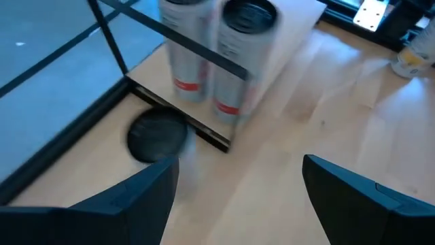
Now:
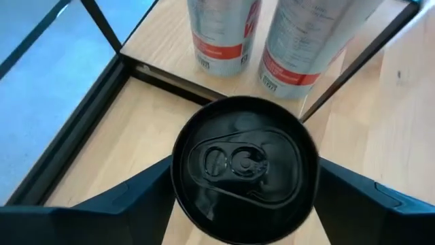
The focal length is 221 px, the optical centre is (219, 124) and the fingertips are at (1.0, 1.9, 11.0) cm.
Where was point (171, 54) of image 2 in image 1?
[160, 82]
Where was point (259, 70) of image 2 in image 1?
[212, 102]
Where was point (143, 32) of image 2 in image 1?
[145, 65]
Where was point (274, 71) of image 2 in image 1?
[216, 103]
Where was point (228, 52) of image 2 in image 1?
[189, 86]
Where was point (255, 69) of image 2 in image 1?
[211, 100]
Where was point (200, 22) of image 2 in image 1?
[173, 66]
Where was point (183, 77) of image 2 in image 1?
[164, 98]
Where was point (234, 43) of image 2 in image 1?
[193, 82]
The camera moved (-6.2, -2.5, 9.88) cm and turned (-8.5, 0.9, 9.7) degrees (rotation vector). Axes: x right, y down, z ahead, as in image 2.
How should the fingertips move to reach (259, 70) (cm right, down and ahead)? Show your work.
Same point in image 1: (212, 102)
Lens distortion: small
Without the rotation = (212, 102) rotated by (8.5, -0.9, -9.7) degrees = (202, 70)
Parallax in x = 202 - 259 = -57 px
Pixels from centre = 202 - 219 = -17 px
Depth = (focal length * move right - pixels from centre * move ahead) / parallax = (221 * (-6.2) - (-17) * 9.88) / (-57) = (-1370.2 - (-167.96)) / (-57) = -1202.24 / (-57) = 21.1 cm
Right of the camera = (x - centre x) * depth / focal length = (259 - 219) * 21.1 / 221 = 3.8 cm
Down from the camera = (y - centre y) * depth / focal length = (70 - 124) * 21.1 / 221 = -5.2 cm
From the fingertips = (right, down, depth) - fingertips = (3.8, -5.2, 21.1) - (1.0, 1.9, 11.0) = (2.8, -7.1, 10.1) cm
If I closed now, would that point be between the fingertips? no
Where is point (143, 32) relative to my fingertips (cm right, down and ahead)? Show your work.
Same point in image 1: (145, 65)
Lens distortion: small
Without the rotation = (145, 65) rotated by (8.5, -0.9, -9.7) degrees = (125, 43)
Parallax in x = 125 - 143 = -18 px
Pixels from centre = 125 - 219 = -94 px
Depth = (focal length * move right - pixels from centre * move ahead) / parallax = (221 * (-6.2) - (-94) * 9.88) / (-18) = (-1370.2 - (-928.72)) / (-18) = -441.48 / (-18) = 24.5 cm
Right of the camera ~ -8.5 cm
Down from the camera ~ -10.4 cm
From the fingertips = (right, down, depth) - fingertips = (-8.5, -10.4, 24.5) - (1.0, 1.9, 11.0) = (-9.5, -12.3, 13.5) cm
If I closed now, would that point be between the fingertips? no
